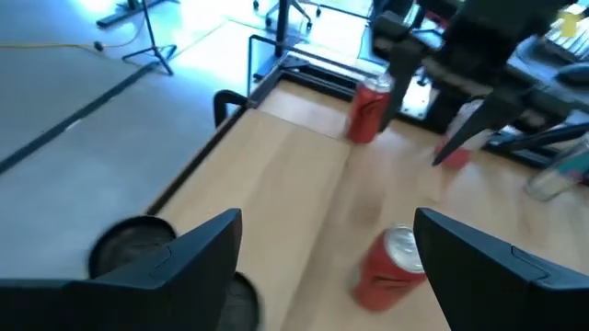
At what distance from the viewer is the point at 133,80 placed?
192.7cm

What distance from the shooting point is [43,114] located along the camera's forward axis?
5.330ft

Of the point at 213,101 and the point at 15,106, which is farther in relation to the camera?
the point at 15,106

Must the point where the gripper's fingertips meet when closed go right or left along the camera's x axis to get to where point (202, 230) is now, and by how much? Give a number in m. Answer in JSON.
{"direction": "left", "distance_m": 0.037}

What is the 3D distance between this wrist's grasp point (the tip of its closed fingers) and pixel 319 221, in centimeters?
29.8

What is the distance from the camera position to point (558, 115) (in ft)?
0.811

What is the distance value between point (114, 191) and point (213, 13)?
2.053 metres

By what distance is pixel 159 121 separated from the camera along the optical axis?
1720 mm

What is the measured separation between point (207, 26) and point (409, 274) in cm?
277.6

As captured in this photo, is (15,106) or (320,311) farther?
(15,106)

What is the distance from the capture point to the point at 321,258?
41.4 centimetres

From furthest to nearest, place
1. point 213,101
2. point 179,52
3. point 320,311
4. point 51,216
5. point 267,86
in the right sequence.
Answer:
point 179,52
point 51,216
point 267,86
point 213,101
point 320,311

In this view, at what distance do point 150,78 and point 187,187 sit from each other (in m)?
1.860

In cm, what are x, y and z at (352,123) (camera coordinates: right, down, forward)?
(10.3, -8.3, 55.2)

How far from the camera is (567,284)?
0.056m

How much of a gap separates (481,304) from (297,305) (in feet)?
1.086

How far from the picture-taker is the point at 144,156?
1.541 metres

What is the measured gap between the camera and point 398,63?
290 millimetres

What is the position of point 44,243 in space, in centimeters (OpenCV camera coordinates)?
(-102.0, 30.1, 119.0)

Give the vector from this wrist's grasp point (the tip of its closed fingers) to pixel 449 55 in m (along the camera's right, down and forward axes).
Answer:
(0.129, -0.123, 0.161)

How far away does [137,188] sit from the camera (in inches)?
55.59

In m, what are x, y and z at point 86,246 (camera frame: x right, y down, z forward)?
(-0.862, 0.320, 1.204)

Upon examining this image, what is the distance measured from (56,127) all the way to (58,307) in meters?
2.000

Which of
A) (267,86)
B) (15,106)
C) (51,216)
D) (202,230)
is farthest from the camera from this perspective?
(15,106)

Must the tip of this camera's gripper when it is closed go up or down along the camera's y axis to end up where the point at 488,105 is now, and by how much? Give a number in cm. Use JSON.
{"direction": "up", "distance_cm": 7.5}

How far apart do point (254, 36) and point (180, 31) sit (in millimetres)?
626
